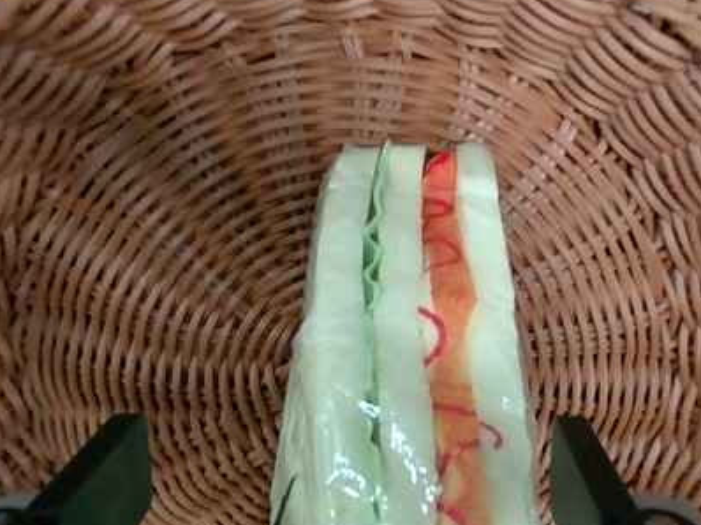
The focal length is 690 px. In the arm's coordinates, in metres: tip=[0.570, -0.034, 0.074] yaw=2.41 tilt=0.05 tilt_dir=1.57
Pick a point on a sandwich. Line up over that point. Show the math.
Sandwich: at (411, 393)
Where the gripper would land: (355, 427)
Gap right in the picture ≈ 0.013 m
Gap up in the picture ≈ 0.012 m
Picture right, in the arm's axes = (cos(yaw), sin(yaw)) = (cos(2.41), sin(2.41)) = (-0.744, 0.668)
Picture up, in the arm's axes = (-sin(yaw), cos(yaw)) = (-0.668, -0.744)
Move = gap right · picture right + gap up · picture up = 0.013 · (-0.744, 0.668) + 0.012 · (-0.668, -0.744) = (-0.018, 0.000) m
Goal = tip + move = (0.570, -0.034) + (-0.018, 0.000) = (0.552, -0.034) m
Distance to move = √((-0.018)² + 0.000²) = 0.018 m
Lined up already (within 0.02 m)? 0.018 < 0.02, so yes
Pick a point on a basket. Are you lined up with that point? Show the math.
Basket: at (103, 219)
Where the gripper would land: (355, 427)
Gap right in the picture ≈ -0.079 m
Gap up in the picture ≈ 0.039 m
Picture right, in the arm's axes = (cos(yaw), sin(yaw)) = (cos(2.41), sin(2.41)) = (-0.744, 0.668)
Picture up, in the arm's axes = (-sin(yaw), cos(yaw)) = (-0.668, -0.744)
Move = gap right · picture right + gap up · picture up = -0.079 · (-0.744, 0.668) + 0.039 · (-0.668, -0.744) = (0.033, -0.082) m
Goal = tip + move = (0.570, -0.034) + (0.033, -0.082) = (0.603, -0.116) m
Distance to move = √(0.033² + (-0.082)²) = 0.088 m
Lined up (within 0.02 m)? 0.088 ≥ 0.02, so no
